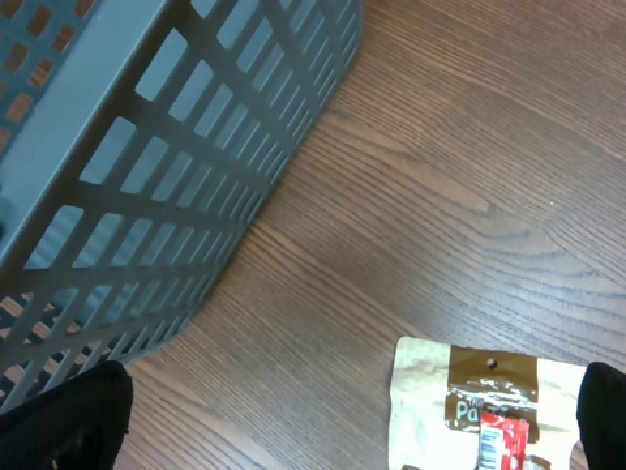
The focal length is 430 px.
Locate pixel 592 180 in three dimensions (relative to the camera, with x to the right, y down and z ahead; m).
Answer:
(0.237, -0.046, 0.338)

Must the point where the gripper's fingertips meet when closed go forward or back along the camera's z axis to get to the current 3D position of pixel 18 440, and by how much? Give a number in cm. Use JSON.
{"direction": "back", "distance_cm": 2.7}

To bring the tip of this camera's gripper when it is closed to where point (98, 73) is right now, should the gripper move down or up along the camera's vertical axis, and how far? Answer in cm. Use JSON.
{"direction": "up", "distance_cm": 8.3}

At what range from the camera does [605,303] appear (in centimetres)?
32.7

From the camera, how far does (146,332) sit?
290 mm

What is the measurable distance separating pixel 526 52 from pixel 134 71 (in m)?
0.35

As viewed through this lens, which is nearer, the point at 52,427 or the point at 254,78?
the point at 52,427

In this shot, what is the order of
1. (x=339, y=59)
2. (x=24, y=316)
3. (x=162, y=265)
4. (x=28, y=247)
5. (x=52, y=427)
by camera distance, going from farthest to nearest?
(x=339, y=59)
(x=162, y=265)
(x=24, y=316)
(x=28, y=247)
(x=52, y=427)

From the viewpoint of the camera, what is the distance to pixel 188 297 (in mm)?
329

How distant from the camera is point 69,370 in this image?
227mm

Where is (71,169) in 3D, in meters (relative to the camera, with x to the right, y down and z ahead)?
(-0.076, -0.021, 0.141)

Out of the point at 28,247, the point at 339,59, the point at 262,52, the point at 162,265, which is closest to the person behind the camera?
the point at 28,247

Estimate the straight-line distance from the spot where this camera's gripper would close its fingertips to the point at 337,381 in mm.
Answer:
287

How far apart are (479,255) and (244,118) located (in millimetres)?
227

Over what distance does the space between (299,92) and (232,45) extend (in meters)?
0.11

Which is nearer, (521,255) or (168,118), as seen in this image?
(168,118)

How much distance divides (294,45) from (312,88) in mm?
71

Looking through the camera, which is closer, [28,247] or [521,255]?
[28,247]

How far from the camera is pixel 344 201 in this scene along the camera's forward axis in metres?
0.38

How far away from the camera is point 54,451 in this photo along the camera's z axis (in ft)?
0.25

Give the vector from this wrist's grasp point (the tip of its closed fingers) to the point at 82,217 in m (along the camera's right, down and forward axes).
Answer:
(-0.091, -0.040, 0.067)

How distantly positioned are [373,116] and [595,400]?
1.116ft

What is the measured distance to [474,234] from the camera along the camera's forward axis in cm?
35.4

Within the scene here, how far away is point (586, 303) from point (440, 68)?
0.786ft

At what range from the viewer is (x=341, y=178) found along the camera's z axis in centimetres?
38.3

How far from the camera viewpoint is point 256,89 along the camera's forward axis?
0.771 ft

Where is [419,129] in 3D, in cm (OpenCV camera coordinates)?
(9.6, -9.4, 37.3)
